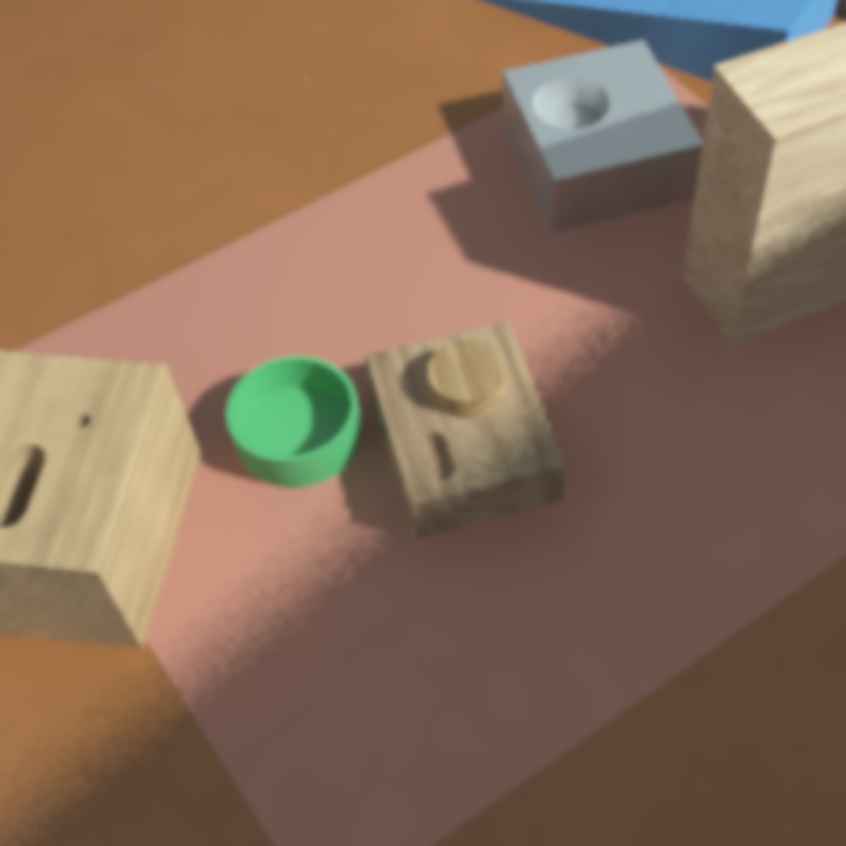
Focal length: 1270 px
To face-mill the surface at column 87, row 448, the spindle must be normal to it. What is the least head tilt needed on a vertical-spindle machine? 0°.
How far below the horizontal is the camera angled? 54°.
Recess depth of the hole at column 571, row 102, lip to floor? 1.5 centimeters.
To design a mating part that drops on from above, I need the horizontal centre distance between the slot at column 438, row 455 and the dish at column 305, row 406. 6.4 centimeters.
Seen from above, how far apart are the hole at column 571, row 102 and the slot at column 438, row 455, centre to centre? 19.2 centimeters.
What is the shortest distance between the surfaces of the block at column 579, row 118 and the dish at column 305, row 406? 12.6 centimeters.
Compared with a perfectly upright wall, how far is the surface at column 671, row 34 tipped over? 0°.
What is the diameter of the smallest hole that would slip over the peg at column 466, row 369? 2.9 centimeters.
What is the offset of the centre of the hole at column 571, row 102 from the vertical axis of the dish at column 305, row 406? 19.4 centimeters.
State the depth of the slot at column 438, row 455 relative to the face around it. 0.5 centimeters.
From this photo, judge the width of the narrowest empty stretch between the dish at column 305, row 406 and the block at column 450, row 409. 0.8 centimeters.
